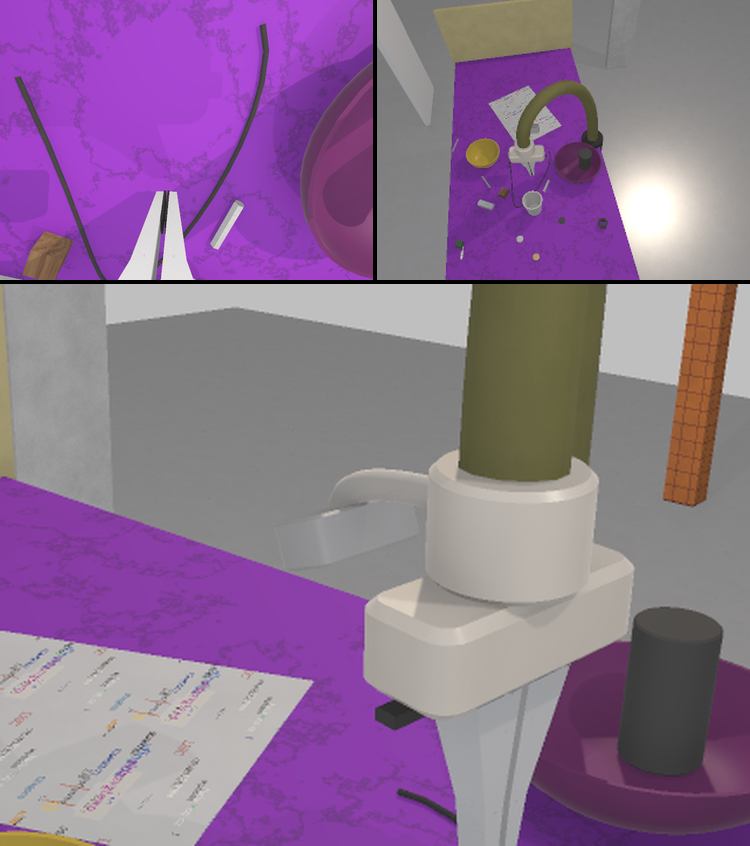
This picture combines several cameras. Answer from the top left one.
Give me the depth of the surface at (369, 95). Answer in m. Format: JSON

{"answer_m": 0.158}

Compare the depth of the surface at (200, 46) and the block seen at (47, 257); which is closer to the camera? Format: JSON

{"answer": "surface at (200, 46)"}

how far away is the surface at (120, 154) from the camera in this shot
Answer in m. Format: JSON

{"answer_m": 0.169}

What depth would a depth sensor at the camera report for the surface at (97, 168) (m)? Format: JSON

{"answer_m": 0.172}

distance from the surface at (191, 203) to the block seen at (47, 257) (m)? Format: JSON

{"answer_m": 0.126}

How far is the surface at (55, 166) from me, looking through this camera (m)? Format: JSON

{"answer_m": 0.166}

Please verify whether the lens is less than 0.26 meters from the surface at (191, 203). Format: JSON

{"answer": true}

